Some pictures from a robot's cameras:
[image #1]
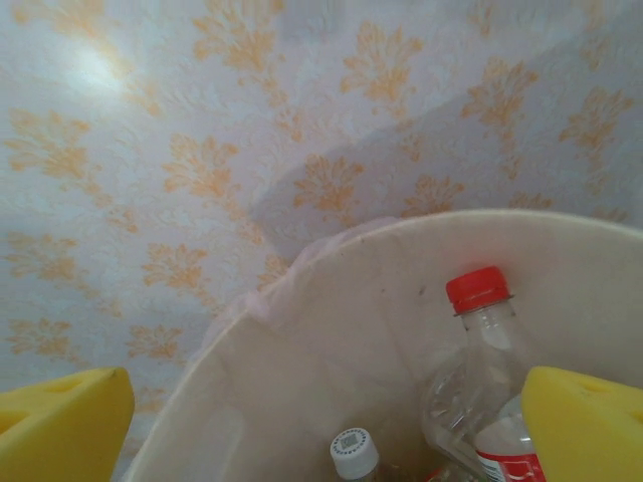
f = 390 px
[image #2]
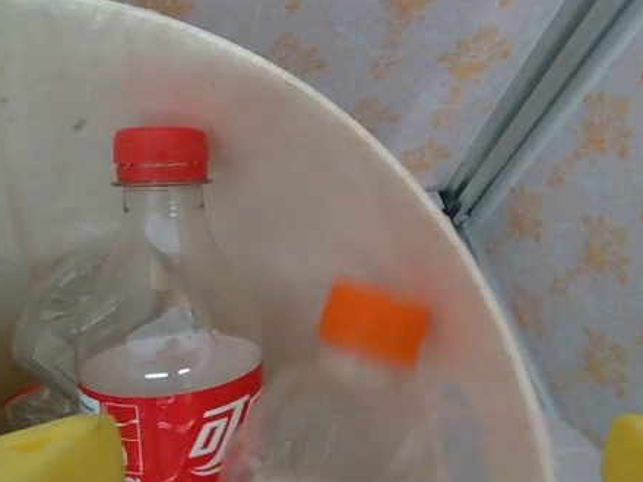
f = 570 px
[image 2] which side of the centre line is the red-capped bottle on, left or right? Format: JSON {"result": "left"}
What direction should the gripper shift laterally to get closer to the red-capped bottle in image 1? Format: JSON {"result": "right"}
